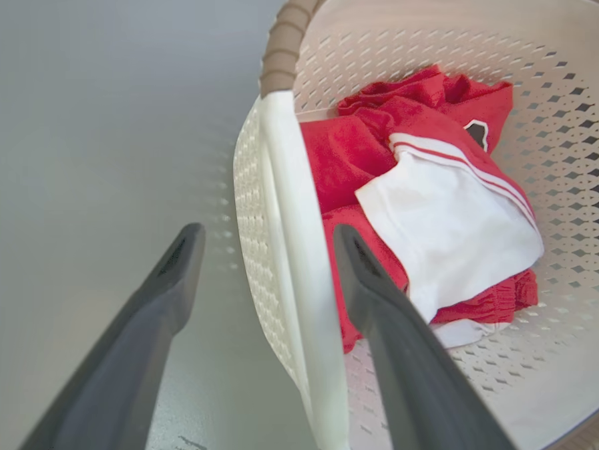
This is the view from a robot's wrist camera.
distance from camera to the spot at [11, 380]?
177 millimetres.
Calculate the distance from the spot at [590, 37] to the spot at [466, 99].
69 millimetres.
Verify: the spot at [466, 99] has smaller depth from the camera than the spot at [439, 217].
No.
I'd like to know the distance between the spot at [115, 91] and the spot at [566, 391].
328 millimetres.
